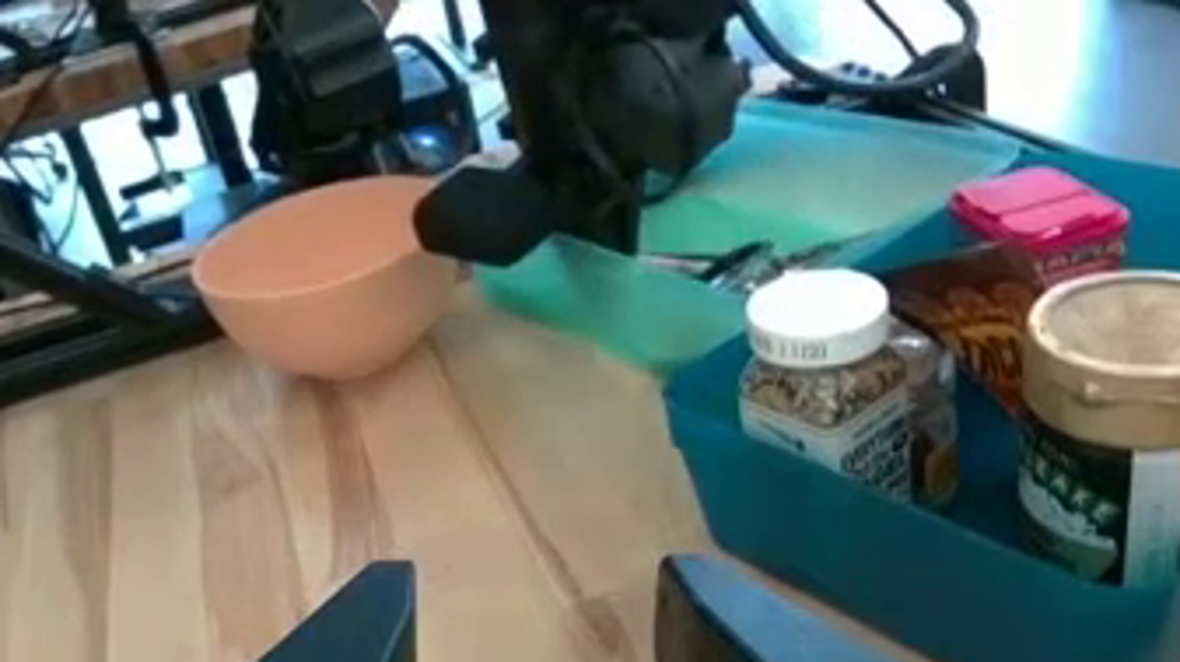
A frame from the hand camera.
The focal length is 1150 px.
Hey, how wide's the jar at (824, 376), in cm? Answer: 5.2 centimeters
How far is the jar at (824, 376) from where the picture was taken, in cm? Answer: 36.2 centimeters
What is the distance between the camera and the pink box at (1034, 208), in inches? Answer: 17.4 inches
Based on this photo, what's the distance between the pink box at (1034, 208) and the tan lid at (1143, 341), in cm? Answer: 15.0 centimeters
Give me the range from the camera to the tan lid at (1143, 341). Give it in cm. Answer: 31.2 centimeters
